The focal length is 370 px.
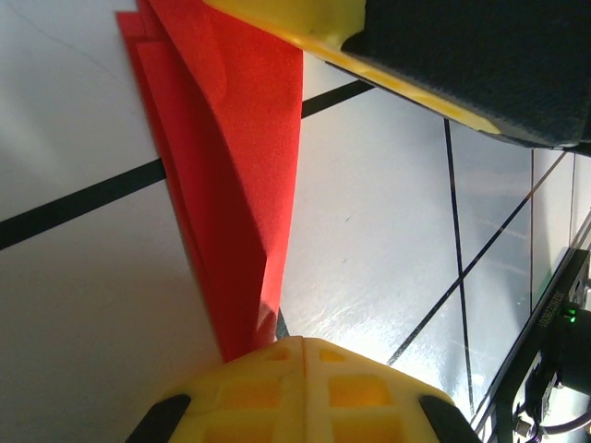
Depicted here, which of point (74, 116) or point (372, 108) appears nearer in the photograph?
point (74, 116)

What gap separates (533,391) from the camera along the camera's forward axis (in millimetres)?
272

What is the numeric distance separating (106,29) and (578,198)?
38.3 cm

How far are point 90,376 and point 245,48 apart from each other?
2.79 inches

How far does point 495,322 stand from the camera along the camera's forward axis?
8.47 inches

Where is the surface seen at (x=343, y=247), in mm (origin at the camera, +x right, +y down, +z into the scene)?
(15, 7, 110)

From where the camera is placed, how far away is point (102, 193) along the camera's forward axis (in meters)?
0.064

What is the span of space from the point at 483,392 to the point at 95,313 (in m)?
0.232

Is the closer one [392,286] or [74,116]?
[74,116]

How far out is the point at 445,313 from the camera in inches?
6.54

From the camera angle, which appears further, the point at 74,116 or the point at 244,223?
the point at 244,223

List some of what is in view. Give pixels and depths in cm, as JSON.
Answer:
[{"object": "layered red paper", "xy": [232, 185], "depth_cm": 7.9}]

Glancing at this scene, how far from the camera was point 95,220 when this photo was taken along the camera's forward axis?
0.064 m

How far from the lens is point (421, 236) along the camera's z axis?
0.463 ft

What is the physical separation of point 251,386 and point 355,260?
0.182 ft

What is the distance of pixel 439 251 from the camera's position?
0.152 m

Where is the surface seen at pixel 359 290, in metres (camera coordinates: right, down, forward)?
(0.021, 0.022, 0.119)

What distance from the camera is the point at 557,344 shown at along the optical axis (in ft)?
0.891
